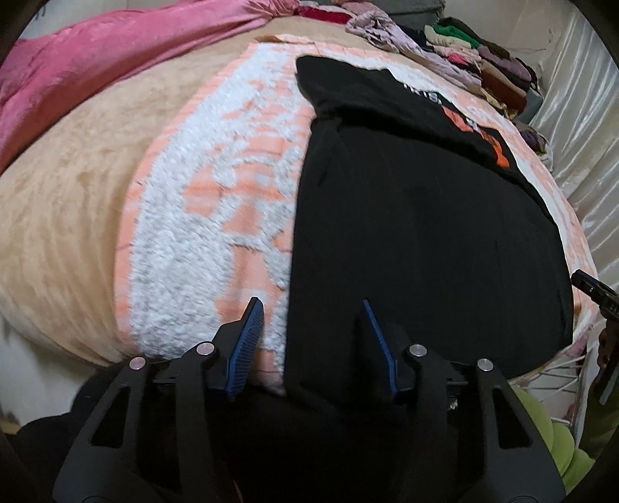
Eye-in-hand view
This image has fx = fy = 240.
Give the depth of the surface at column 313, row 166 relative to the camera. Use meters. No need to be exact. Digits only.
0.16
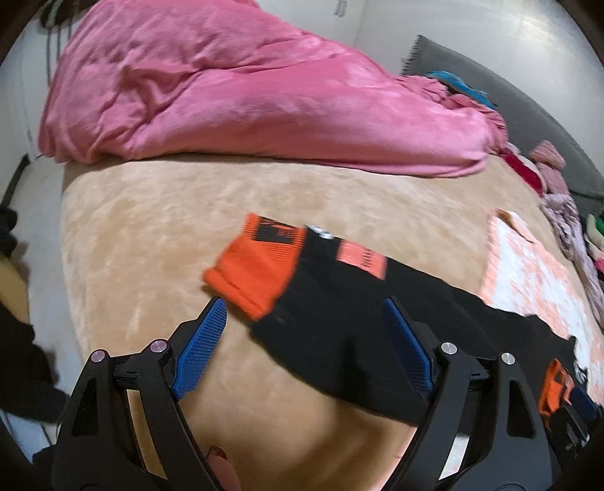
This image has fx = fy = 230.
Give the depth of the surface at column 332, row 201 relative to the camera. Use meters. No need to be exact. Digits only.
0.25
